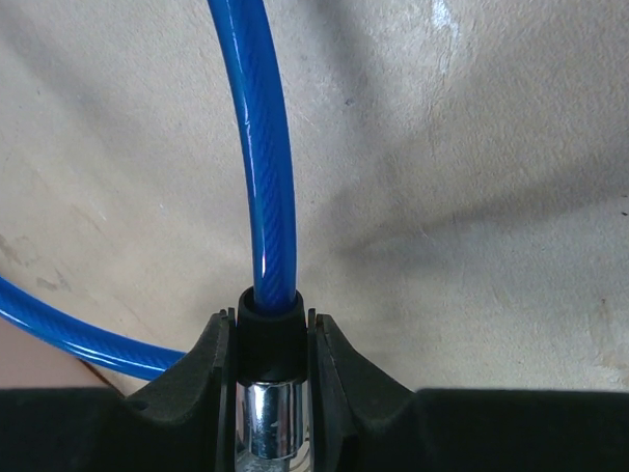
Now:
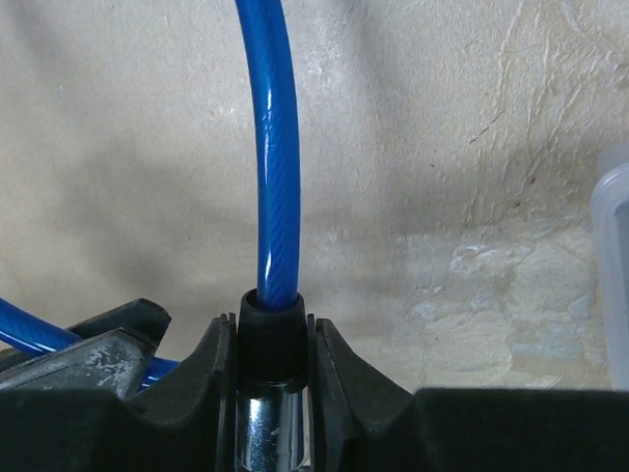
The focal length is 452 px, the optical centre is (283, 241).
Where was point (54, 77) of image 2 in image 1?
[153, 198]
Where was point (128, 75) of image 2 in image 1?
[216, 183]
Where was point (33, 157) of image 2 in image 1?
[161, 267]
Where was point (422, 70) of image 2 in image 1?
[577, 100]
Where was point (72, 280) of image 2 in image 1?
hidden
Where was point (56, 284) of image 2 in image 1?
hidden
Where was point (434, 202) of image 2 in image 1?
out of view
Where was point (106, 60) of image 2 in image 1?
[191, 174]
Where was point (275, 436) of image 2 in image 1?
moved
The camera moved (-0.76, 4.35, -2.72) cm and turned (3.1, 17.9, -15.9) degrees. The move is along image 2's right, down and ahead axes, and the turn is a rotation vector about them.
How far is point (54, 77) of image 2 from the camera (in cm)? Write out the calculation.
Same point in image 1: (153, 198)
Lens distortion: small
With the camera's turn undone = (153, 198) rotated by (-3.1, -17.9, 15.9) degrees = (-1, 158)
Disparity in y = 158 − 77 = 81 px
Pixels from centre = 158 − 241 = -83 px
Depth = (focal length × move down − pixels from centre × move ahead) ÷ disparity = (452 × 4.35 − (-83) × (-2.72)) ÷ 81 = (1966.2 − 225.76) ÷ 81 = 1740.44 ÷ 81 = 21.5 cm
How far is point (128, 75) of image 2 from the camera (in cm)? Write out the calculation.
Same point in image 1: (216, 183)
Lens distortion: small
With the camera's turn undone = (216, 183) rotated by (-3.1, -17.9, 15.9) degrees = (80, 165)
Disparity in y = 165 − 75 = 90 px
Pixels from centre = 165 − 241 = -76 px
Depth = (focal length × move down − pixels from centre × move ahead) ÷ disparity = (452 × 4.35 − (-76) × (-2.72)) ÷ 90 = (1966.2 − 206.72) ÷ 90 = 1759.48 ÷ 90 = 19.5 cm
